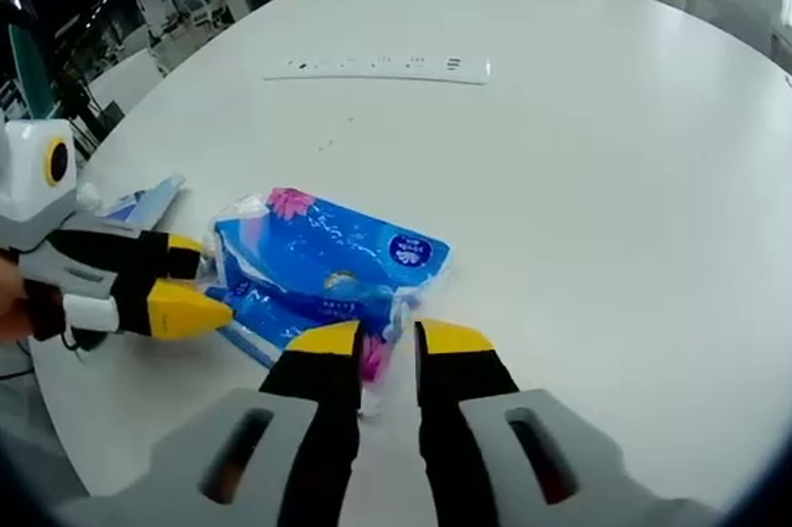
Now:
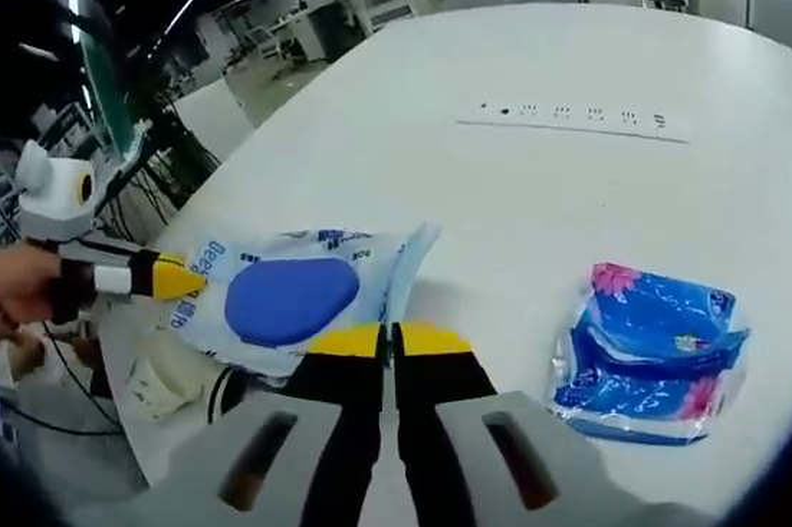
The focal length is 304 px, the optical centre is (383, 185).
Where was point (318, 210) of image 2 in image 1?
[153, 157]
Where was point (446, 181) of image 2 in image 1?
[228, 128]
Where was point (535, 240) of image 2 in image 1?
[259, 172]
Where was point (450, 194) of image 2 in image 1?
[225, 138]
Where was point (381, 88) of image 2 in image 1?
[236, 55]
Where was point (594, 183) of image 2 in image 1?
[334, 123]
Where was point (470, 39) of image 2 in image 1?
[331, 6]
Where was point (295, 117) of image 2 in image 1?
[173, 84]
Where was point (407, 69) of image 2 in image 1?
[264, 37]
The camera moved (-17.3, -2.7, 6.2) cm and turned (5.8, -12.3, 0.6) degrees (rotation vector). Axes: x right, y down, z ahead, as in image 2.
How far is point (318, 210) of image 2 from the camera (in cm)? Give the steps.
Match in image 1: (153, 157)
Lens distortion: too large to triangulate
Estimated depth ≈ 33.8 cm
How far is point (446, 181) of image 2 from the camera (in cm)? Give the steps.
Match in image 1: (228, 128)
Lens distortion: too large to triangulate
Estimated depth ≈ 29.6 cm
